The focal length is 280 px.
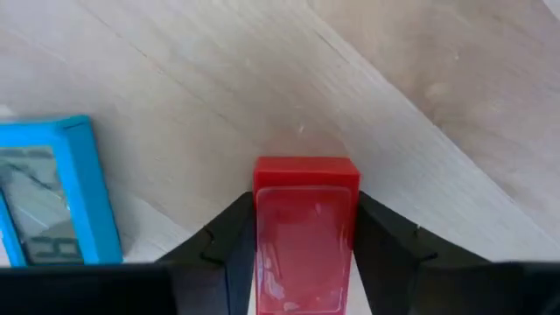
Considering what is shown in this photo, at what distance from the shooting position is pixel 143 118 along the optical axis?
0.329ft

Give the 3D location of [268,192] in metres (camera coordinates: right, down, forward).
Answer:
(-0.003, 0.011, 0.089)

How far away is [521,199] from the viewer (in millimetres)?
108

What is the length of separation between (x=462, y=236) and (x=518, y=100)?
5.5cm

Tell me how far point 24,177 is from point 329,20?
4.50 inches

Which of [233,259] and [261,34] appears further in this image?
[261,34]

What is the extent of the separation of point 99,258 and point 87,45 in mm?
75

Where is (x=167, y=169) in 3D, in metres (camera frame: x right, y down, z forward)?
(-0.042, 0.005, 0.106)

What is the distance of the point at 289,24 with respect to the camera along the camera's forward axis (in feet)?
0.30

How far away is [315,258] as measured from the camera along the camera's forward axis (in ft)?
0.31

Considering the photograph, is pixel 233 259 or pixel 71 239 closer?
pixel 233 259

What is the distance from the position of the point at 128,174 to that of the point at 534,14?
14.8 cm

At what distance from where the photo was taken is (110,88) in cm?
9.7

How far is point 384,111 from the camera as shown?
0.324 ft

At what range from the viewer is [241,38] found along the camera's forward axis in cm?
9.2

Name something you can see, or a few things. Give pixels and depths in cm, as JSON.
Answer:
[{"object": "grey display", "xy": [52, 206], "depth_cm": 9.9}, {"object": "small red block", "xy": [305, 218], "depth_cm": 9.1}]

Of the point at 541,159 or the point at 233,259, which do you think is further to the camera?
the point at 541,159

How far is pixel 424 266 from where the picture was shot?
0.189ft
